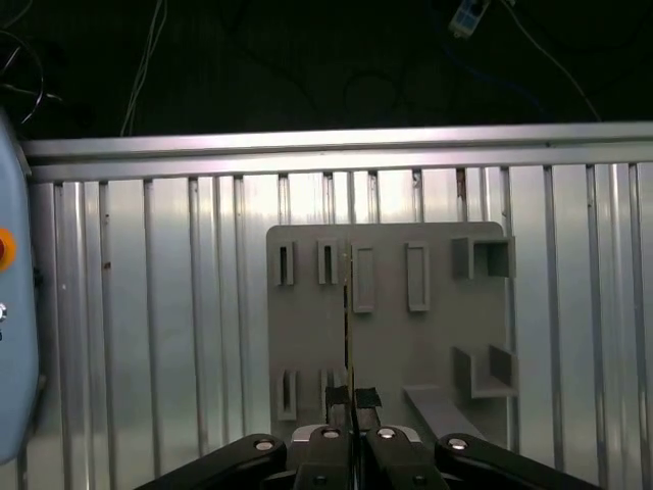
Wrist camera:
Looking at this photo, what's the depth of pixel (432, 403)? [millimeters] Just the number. 307
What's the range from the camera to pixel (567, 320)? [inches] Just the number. 14.2
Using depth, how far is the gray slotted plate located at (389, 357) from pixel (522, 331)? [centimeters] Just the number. 12.4
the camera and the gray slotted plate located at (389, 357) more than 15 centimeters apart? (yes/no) Yes
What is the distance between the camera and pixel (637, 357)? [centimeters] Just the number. 36.2
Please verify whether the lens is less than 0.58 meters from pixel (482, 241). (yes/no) Yes
